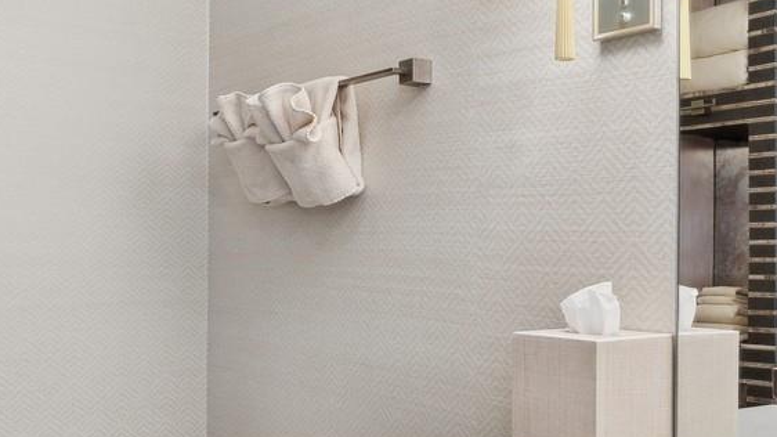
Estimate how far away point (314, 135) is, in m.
1.703
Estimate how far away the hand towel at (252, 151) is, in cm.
193.3
